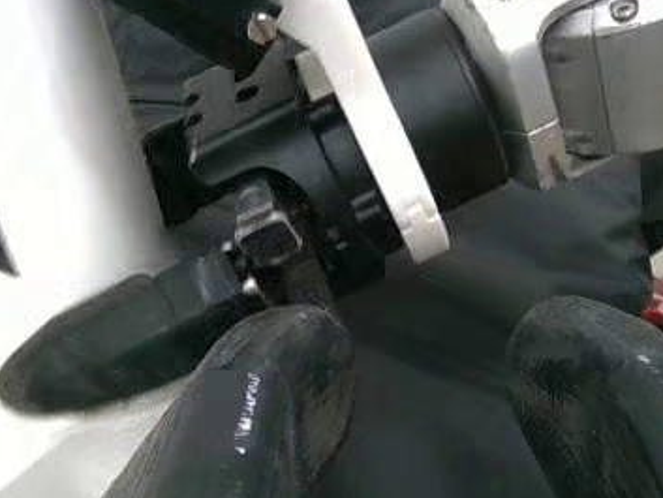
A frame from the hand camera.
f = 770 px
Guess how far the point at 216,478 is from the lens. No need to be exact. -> 6 centimeters or so.
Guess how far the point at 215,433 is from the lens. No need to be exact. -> 7 centimeters or so.
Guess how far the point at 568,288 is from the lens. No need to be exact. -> 29 centimeters or so.
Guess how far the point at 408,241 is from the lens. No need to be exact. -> 17 centimeters or so.
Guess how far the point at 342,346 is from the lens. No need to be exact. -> 9 centimeters or so.
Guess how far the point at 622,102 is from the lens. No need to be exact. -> 18 centimeters or so.
